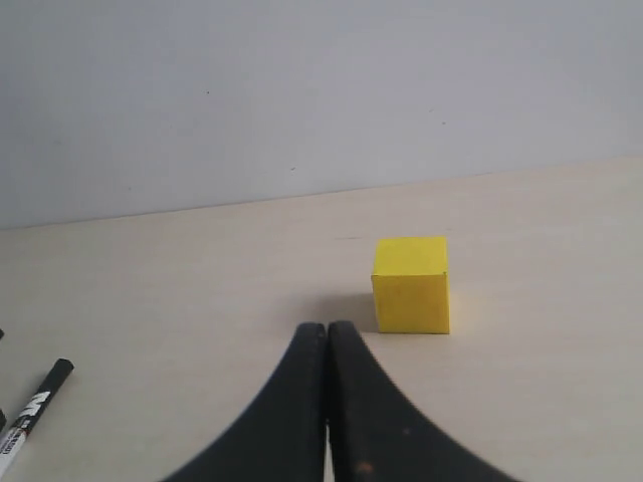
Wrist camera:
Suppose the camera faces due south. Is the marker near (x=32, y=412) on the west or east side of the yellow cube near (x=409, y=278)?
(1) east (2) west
1
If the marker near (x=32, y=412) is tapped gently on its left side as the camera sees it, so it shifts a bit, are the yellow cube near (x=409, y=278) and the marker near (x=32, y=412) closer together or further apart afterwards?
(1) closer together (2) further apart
1
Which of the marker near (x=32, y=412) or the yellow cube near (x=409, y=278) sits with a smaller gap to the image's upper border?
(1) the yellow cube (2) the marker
1
